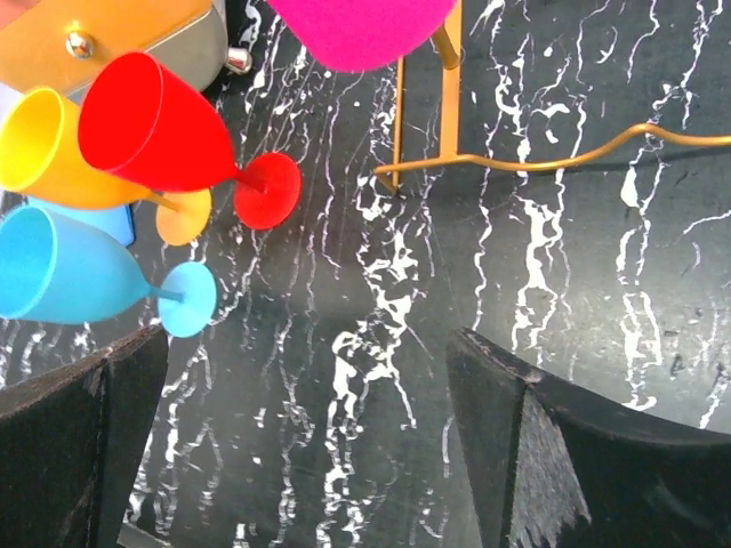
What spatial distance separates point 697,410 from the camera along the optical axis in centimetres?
29.4

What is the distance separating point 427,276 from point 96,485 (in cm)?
29.9

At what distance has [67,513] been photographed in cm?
8.8

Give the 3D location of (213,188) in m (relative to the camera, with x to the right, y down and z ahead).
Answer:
(-0.153, -0.085, 0.487)

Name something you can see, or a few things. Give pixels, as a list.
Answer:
- wine glass rack (450,102)

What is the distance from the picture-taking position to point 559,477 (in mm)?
81

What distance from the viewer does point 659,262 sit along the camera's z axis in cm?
31.7

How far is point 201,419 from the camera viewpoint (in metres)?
0.44

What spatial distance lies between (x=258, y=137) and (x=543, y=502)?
1.463 ft

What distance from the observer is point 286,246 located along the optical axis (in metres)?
0.44

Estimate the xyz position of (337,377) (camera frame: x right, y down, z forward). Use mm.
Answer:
(-23, 81, 390)

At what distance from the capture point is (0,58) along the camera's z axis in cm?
41.1

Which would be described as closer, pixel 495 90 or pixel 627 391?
pixel 627 391

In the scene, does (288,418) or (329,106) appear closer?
(288,418)

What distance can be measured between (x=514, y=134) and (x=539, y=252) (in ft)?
0.30

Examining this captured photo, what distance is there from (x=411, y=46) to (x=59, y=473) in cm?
19.7

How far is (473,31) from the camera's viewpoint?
1.325 ft

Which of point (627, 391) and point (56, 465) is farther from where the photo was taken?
point (627, 391)
